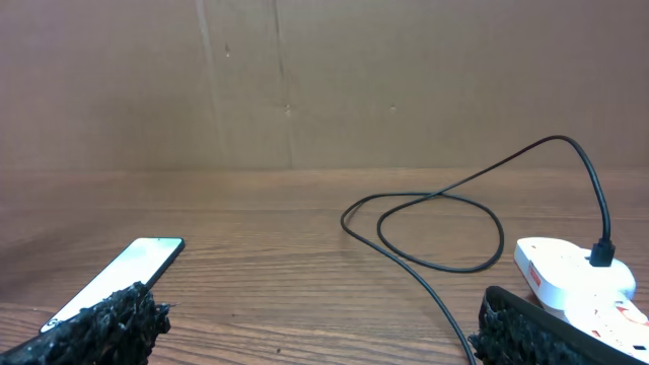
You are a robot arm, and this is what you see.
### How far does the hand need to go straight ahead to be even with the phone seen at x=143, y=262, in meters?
approximately 0.255 m

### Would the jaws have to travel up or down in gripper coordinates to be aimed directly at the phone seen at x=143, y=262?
down

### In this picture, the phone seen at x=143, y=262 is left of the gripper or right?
left

